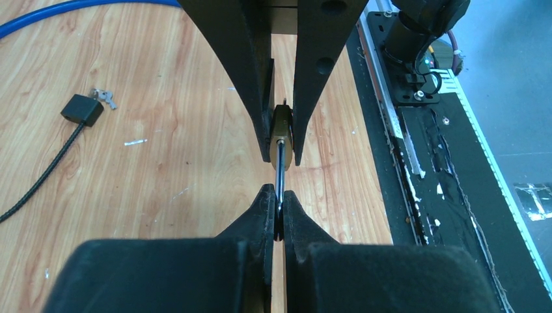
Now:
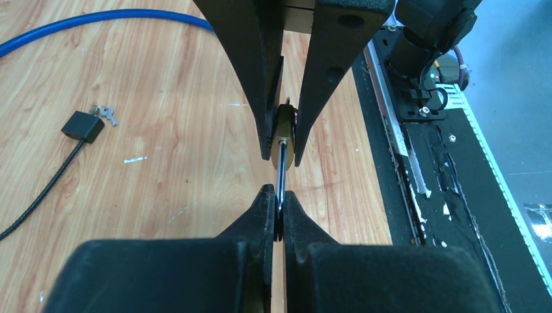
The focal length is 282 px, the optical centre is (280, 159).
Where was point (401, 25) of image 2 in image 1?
[396, 11]
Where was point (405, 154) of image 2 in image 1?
[400, 136]
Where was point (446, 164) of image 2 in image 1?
[439, 146]
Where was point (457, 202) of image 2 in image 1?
[450, 182]
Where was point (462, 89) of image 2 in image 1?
[456, 74]
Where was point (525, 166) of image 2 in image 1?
[516, 148]
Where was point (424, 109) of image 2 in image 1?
[419, 93]
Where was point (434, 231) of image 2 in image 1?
[428, 209]
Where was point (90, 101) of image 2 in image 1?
[89, 85]
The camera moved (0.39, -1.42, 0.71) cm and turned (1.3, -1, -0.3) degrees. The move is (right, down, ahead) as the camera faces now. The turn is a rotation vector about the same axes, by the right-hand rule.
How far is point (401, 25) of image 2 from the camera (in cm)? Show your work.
Same point in image 1: (396, 11)
Lens distortion: small
Without the rotation = (396, 11) rotated by (-1.3, 1, 0.3) degrees = (401, 19)
Parallax in y = 19 - 25 = -6 px, too small to triangulate
Estimated depth: about 48.0 cm
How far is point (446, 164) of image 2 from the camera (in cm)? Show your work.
Same point in image 1: (439, 146)
Lens distortion: small
Without the rotation = (439, 146) rotated by (-1.3, 1, 0.3) degrees = (445, 153)
Parallax in y = 153 - 164 = -11 px
Pixels from centre = 153 - 159 = -6 px
Depth = (focal length * move down - pixels from centre * move ahead) / parallax = (282 * (-1.42) - (-6) * 0.71) / (-11) = (-400.44 - (-4.26)) / (-11) = -396.18 / (-11) = 36.0 cm
